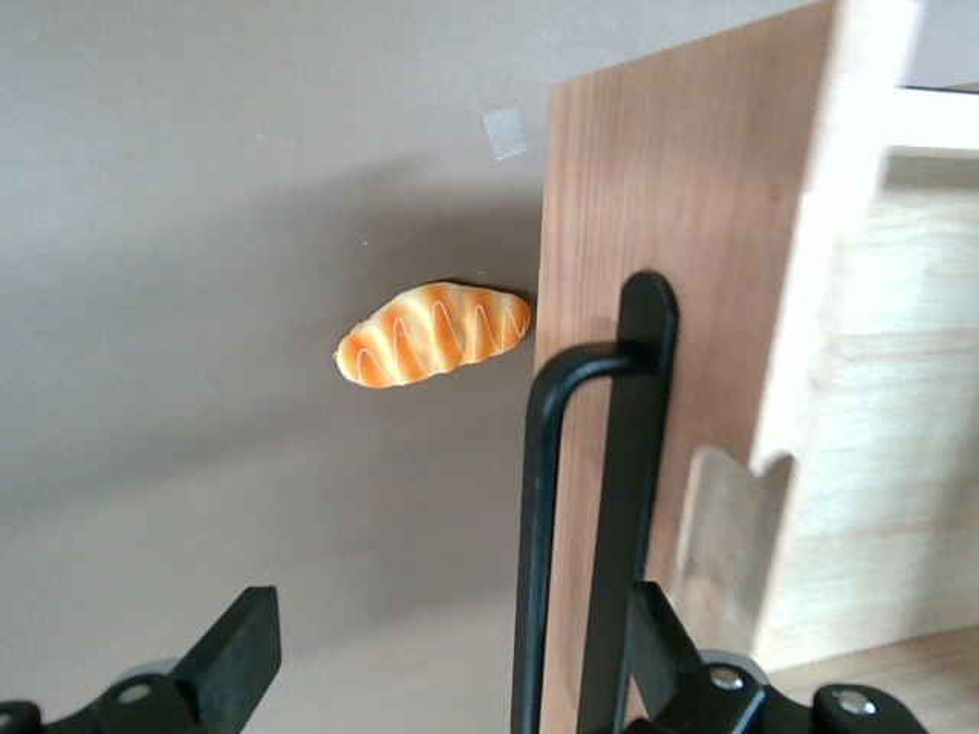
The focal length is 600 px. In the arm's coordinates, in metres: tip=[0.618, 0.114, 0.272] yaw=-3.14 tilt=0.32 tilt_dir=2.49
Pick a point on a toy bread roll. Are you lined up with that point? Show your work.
Toy bread roll: pixel (436, 328)
Spot straight below the gripper: (374, 327)
Offset right in the image ≈ 0.039 m
Offset up in the image ≈ -0.001 m
Image right, in the arm's axes = (cos(yaw), sin(yaw)) = (cos(-3.14), sin(-3.14)) = (-1.000, -0.002)
Image up, in the arm's axes = (-sin(yaw), cos(yaw)) = (0.002, -1.000)
Move = offset right · image right + offset up · image up = 0.039 · (-1.000, -0.002) + (-0.001) · (0.002, -1.000) = (-0.039, 0.001) m
New position = tip + move = (0.618, 0.114) + (-0.039, 0.001) = (0.579, 0.115) m
Distance to move = √((-0.039)² + 0.001²) = 0.039 m
Lined up (within 0.02 m)? 0.039 ≥ 0.02, so no
